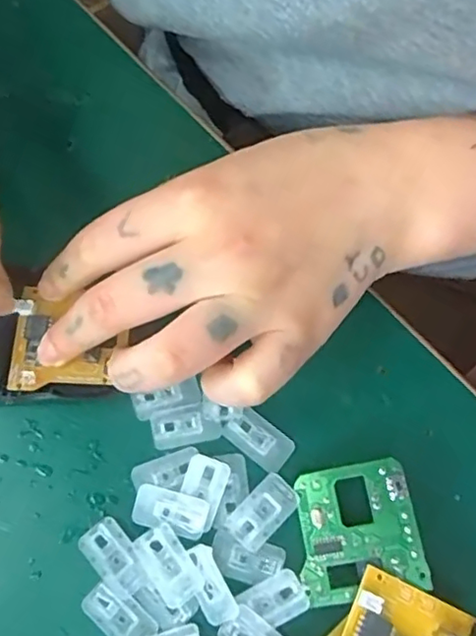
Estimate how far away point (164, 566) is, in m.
0.22
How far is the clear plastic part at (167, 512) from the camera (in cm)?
22.6
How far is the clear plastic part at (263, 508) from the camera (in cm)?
22.7
